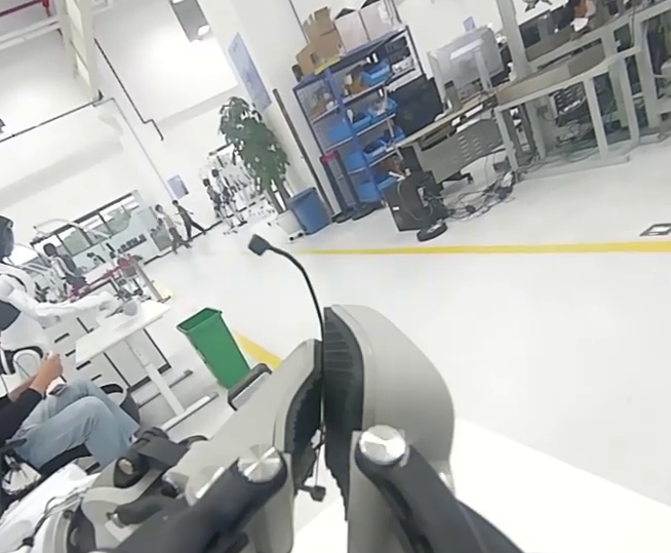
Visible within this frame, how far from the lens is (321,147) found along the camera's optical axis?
200.27 inches

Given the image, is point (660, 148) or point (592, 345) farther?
point (660, 148)

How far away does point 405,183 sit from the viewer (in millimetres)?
4086

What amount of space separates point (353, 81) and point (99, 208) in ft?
11.75

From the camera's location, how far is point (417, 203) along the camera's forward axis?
401.6 centimetres

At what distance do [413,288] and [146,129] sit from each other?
491.8 cm

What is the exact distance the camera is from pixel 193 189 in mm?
6462

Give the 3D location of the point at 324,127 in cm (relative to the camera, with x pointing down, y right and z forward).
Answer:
(-148.9, -12.2, 497.1)

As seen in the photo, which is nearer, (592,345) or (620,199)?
(592,345)

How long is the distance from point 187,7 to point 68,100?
76.70 inches

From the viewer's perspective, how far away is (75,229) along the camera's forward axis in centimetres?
571.9

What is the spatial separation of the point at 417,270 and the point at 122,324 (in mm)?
1956

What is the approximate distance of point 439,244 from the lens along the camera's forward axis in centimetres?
348.2

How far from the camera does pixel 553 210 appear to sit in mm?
3089

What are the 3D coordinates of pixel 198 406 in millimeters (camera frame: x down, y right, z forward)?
(796, -824, 2636)

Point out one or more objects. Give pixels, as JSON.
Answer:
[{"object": "zip tie", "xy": [303, 274]}]

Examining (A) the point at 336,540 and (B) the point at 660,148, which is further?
(B) the point at 660,148

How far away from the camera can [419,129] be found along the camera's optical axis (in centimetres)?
449.6
